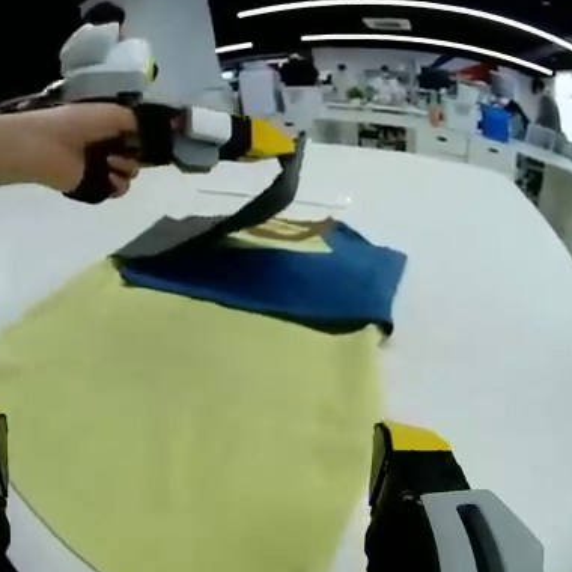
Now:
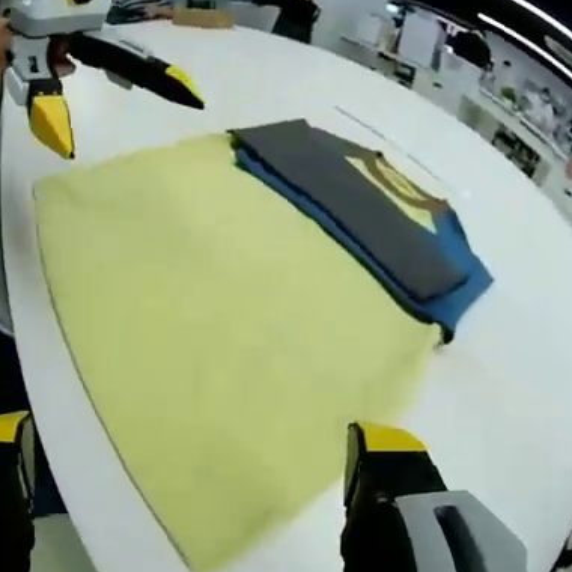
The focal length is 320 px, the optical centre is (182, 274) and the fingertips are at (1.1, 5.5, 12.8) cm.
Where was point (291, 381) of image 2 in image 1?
[247, 449]
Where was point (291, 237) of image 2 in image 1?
[201, 322]
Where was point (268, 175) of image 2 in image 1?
[157, 280]
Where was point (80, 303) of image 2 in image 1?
[28, 462]
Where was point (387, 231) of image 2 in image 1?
[284, 274]
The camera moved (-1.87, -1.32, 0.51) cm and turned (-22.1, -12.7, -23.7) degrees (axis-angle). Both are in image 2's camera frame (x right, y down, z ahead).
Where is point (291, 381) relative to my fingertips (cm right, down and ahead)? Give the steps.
In image 1: (247, 449)
Lens distortion: too large to triangulate
Estimated depth: about 18.6 cm
Right of the camera: about 6.8 cm
Down from the camera: about 6.8 cm
From the fingertips = (right, down, depth) - fingertips = (6.8, 6.8, 18.6) - (1.1, 5.5, 12.8) = (5.7, 1.3, 5.8) cm
Between the fingers? no
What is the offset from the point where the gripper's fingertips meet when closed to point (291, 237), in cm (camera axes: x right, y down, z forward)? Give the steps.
In image 1: (201, 322)
Lens distortion: too large to triangulate
Estimated depth: about 26.6 cm
Right of the camera: about 9.4 cm
Down from the camera: about -3.3 cm
From the fingertips = (right, down, depth) - fingertips = (9.4, -3.3, 26.6) - (1.1, 5.5, 12.8) = (8.3, -8.8, 13.8) cm
Between the fingers? no
